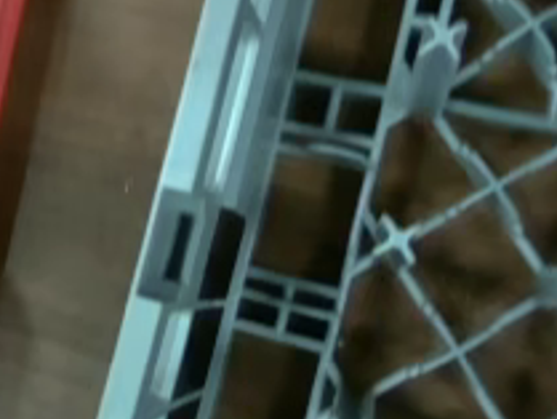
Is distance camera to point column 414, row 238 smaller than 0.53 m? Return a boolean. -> true
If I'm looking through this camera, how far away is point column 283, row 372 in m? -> 0.313 m
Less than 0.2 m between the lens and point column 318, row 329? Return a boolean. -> false
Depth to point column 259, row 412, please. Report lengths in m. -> 0.313 m
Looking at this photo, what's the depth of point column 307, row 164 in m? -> 0.320 m
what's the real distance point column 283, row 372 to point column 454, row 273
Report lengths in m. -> 0.068 m
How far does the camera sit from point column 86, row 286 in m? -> 0.328 m
